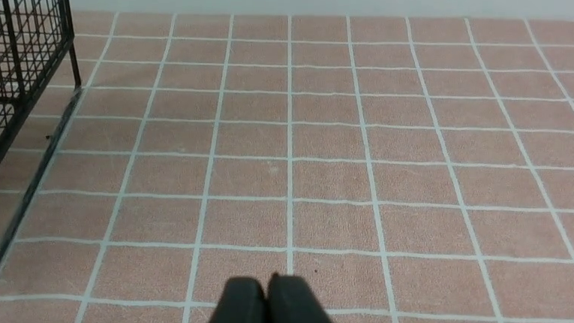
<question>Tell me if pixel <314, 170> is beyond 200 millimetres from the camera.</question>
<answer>yes</answer>
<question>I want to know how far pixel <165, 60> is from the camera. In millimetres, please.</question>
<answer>530</answer>
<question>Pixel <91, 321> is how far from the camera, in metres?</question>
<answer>0.322</answer>
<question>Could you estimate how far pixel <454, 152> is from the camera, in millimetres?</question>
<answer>441</answer>
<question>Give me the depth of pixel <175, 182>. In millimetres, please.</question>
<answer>408</answer>
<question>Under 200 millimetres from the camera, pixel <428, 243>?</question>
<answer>no</answer>
